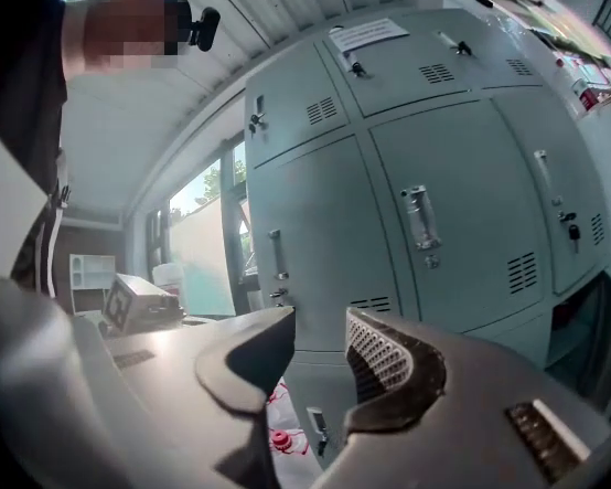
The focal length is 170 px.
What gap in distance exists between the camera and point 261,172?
390mm

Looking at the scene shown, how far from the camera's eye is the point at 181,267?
130.3 cm

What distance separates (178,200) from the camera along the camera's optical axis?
7.086 feet

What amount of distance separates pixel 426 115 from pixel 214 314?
7.231 feet

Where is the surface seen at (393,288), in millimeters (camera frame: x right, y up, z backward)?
(147, -77, -258)

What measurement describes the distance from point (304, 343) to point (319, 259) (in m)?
0.184

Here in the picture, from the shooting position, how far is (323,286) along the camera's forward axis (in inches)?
12.36

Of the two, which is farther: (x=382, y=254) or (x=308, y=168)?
(x=308, y=168)

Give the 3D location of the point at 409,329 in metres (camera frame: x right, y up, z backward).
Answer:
(0.053, -0.045, -0.073)

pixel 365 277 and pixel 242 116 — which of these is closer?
pixel 365 277

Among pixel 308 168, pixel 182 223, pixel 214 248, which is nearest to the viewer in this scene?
pixel 308 168

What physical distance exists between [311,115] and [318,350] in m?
0.523

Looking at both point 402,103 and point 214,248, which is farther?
point 214,248

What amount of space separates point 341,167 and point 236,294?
1398mm

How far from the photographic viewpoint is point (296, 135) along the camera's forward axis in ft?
1.136

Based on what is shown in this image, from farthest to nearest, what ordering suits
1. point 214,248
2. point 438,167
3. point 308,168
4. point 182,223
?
point 182,223 → point 214,248 → point 308,168 → point 438,167

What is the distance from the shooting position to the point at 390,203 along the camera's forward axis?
259mm

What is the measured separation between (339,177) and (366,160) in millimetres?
62

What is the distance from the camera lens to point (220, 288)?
164.1 cm

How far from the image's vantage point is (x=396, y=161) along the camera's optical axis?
0.825 ft

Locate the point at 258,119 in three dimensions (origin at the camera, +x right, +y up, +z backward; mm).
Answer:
(-138, 342, -388)

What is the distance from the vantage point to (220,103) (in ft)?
3.862

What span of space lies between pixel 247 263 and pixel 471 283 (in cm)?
146.9
